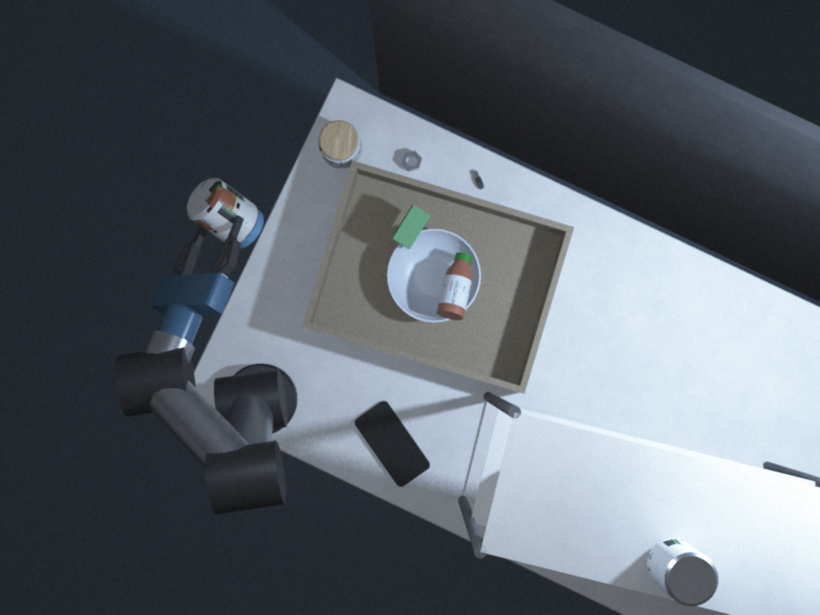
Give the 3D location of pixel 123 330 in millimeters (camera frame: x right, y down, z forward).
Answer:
(-699, 56, 3096)

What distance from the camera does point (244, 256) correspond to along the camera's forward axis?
10.176 feet

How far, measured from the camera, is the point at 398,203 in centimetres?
225.8

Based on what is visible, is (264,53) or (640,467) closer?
(640,467)

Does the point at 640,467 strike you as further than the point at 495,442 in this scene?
No

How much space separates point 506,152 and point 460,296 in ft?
3.325

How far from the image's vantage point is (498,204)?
7.171 ft

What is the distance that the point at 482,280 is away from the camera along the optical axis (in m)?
2.253

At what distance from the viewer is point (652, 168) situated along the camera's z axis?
8.347 feet

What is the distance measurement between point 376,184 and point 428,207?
101mm

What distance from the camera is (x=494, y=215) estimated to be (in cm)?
225.7

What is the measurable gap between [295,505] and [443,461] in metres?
0.925

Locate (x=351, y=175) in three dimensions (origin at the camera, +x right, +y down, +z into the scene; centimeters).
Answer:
(-10.2, -22.7, 218.8)

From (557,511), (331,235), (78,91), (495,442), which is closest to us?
(557,511)

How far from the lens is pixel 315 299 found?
218.0cm

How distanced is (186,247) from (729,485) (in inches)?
38.05

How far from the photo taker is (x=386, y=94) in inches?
122.01

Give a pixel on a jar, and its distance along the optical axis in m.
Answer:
[223,211], 2.043 m
